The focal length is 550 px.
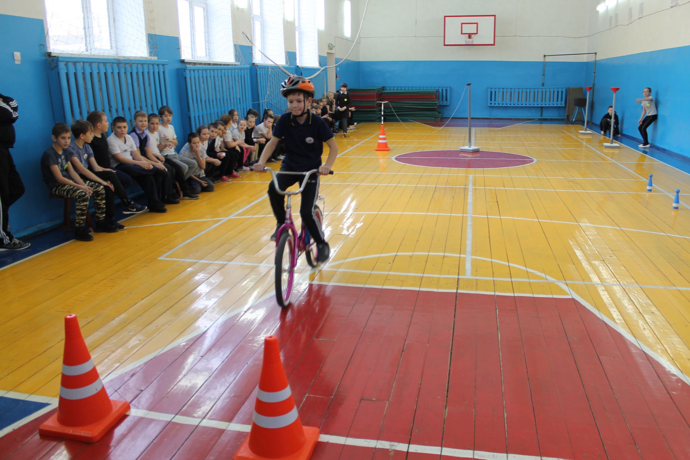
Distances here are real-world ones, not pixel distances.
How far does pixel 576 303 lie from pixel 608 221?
259 centimetres

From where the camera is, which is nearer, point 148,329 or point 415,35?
point 148,329

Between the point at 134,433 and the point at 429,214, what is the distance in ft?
15.2

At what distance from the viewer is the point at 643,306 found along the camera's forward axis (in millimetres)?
3908

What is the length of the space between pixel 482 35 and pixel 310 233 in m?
17.1

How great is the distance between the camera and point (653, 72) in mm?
12117

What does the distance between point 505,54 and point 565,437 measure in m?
19.1

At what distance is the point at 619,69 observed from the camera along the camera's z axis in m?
15.0

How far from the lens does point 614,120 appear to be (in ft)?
47.5

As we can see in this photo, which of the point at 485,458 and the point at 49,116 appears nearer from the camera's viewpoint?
the point at 485,458

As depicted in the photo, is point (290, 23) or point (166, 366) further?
point (290, 23)

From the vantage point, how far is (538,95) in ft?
63.6

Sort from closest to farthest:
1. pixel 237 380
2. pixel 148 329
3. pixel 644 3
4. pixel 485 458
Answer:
pixel 485 458, pixel 237 380, pixel 148 329, pixel 644 3

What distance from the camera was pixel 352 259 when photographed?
5.02 metres

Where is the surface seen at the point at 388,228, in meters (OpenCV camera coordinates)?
(0.47, -0.02, 6.03)

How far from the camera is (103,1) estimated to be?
7.39 meters

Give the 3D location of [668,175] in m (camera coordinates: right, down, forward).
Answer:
(5.16, -0.87, 8.82)

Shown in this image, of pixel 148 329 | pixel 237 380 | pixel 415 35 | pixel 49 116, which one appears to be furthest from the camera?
pixel 415 35

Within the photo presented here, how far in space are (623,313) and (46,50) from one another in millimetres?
6220

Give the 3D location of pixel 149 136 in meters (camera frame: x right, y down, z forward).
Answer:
(-2.55, -1.22, 7.20)

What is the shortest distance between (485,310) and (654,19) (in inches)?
439

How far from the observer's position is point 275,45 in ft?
43.0

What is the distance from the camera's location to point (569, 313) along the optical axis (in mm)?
3818
